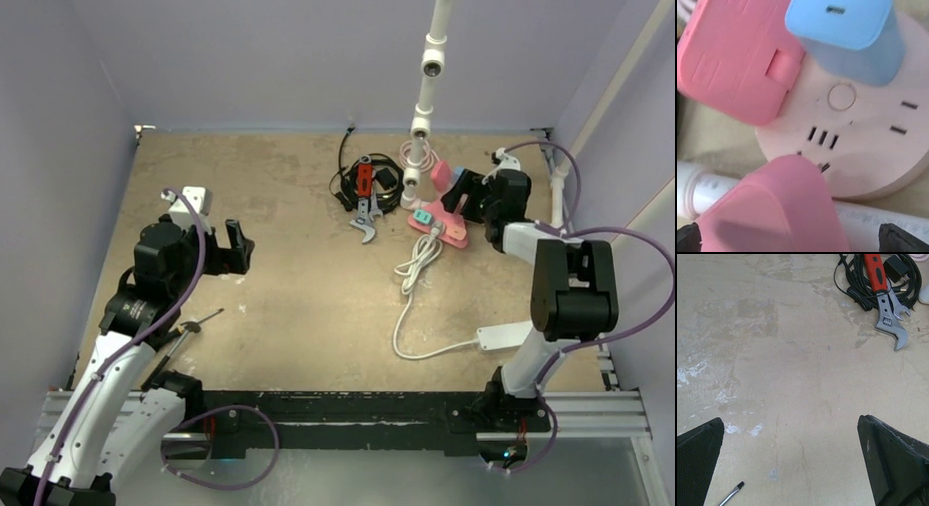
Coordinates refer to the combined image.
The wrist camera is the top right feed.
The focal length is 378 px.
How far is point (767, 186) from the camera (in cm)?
13.6
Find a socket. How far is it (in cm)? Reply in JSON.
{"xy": [872, 124], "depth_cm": 18.0}
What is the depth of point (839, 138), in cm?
18.5
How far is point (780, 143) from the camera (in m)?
0.196
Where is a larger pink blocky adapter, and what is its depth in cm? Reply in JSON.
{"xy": [736, 42], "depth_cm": 17.0}
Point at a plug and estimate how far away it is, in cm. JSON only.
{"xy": [844, 23], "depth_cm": 14.7}
